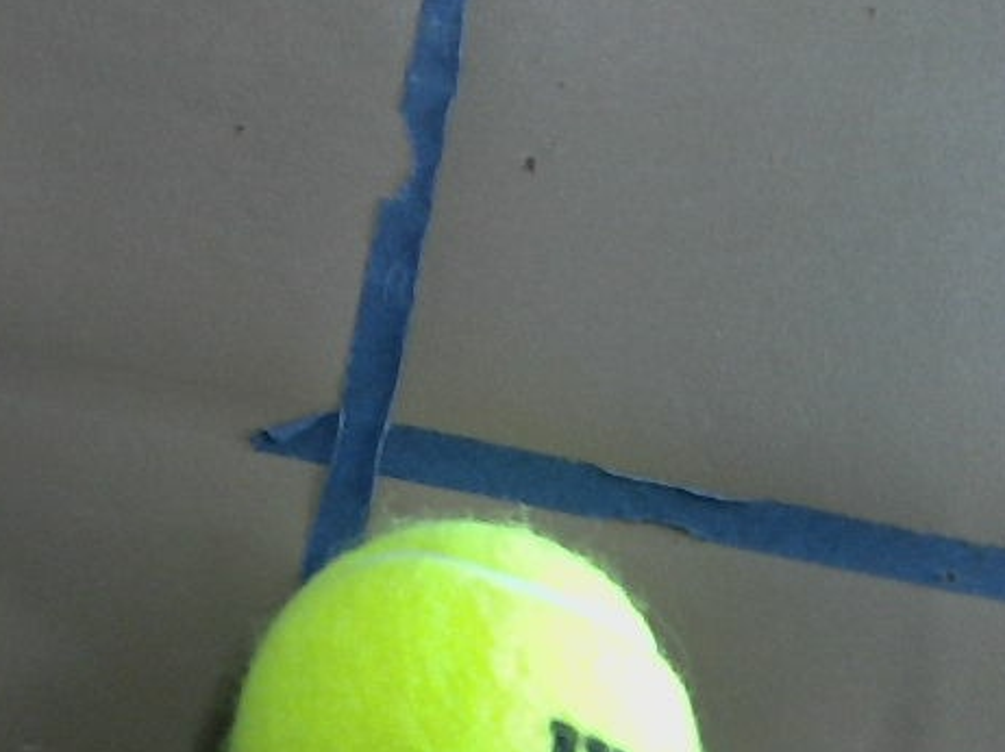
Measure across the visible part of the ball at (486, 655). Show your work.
True size ≈ 5.7 cm
Edges: (255, 655), (660, 655)
Size in the image = 660 − 255 = 405 px
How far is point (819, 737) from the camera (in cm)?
18.6
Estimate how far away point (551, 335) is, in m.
0.189
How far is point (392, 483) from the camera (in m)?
0.186
